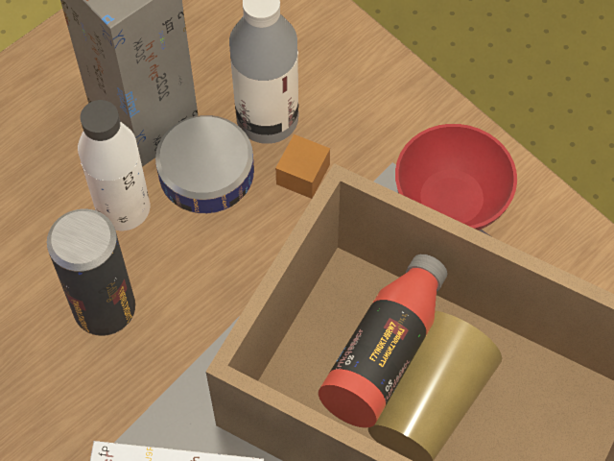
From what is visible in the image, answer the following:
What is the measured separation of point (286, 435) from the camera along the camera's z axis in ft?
3.31

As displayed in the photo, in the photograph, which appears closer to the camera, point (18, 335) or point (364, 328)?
point (364, 328)

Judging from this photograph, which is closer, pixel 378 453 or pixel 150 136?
pixel 378 453

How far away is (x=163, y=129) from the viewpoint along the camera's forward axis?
1.18m

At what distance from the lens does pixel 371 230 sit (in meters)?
1.09

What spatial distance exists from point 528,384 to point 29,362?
413 mm

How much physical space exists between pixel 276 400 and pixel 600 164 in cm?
138.5

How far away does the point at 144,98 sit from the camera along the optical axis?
3.665ft

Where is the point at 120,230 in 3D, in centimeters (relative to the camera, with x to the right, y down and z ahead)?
(-16.3, 0.0, 117.0)

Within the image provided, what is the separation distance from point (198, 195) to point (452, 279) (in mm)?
230

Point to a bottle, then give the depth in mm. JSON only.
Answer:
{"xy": [265, 72], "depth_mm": 1108}

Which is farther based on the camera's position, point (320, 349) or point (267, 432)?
point (320, 349)

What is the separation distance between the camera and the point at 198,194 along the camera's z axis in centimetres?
114.7

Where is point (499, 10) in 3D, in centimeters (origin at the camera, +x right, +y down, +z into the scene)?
(34.2, -39.2, 238.0)

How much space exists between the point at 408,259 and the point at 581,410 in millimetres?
186

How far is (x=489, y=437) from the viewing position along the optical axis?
3.534ft

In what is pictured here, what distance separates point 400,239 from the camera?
3.554 ft

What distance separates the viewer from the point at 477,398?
1.09 meters
